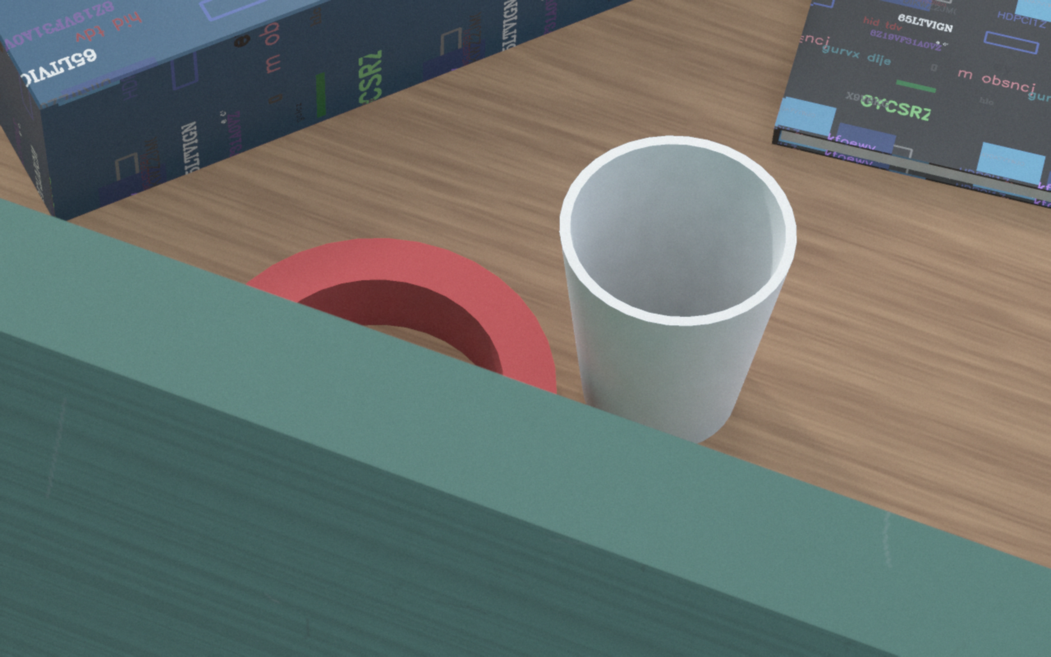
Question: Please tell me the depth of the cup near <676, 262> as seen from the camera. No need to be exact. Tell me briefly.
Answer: The cup near <676, 262> is at a depth of 980 mm.

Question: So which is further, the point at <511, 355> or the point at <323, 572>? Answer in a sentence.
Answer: Out of the point at <511, 355> and the point at <323, 572>, the one further from the camera is the point at <511, 355>.

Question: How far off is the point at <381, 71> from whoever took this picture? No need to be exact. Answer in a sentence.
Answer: The point at <381, 71> lies at roughly 1041 mm from the camera.

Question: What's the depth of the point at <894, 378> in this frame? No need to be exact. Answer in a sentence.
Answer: The point at <894, 378> lies at roughly 996 mm from the camera.

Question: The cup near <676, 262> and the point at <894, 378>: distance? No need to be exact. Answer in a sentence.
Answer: distance from the cup near <676, 262> to the point at <894, 378> is roughly 78 mm

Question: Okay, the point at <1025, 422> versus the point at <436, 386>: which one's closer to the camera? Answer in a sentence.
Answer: In the depth comparison of the point at <1025, 422> and the point at <436, 386>, the closer one is the point at <436, 386>.

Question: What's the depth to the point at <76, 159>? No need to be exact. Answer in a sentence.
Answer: Measured from the camera, the point at <76, 159> is 999 mm away.

